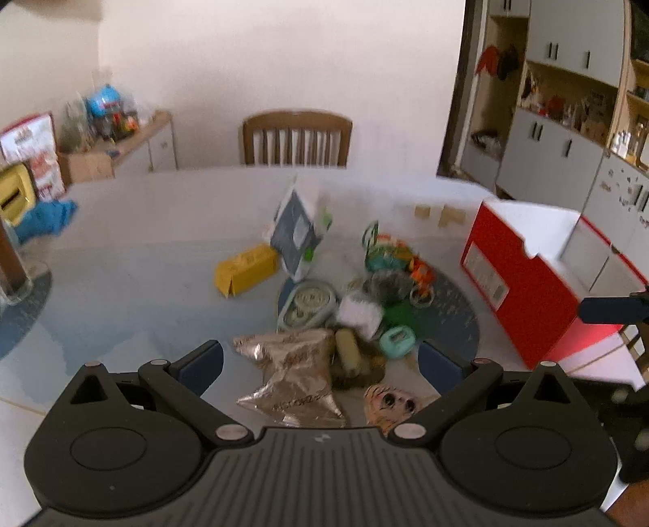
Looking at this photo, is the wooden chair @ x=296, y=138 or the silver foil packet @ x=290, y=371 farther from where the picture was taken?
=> The wooden chair
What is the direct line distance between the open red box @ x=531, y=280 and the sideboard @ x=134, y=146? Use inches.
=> Approx. 35.8 in
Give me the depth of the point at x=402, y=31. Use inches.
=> Approx. 38.1 in
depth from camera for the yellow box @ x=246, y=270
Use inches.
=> Approx. 13.8 in
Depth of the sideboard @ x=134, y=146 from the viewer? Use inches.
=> Approx. 26.0 in
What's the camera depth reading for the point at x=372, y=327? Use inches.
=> Approx. 12.5 in
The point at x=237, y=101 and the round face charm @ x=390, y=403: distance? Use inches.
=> Approx. 52.9 in
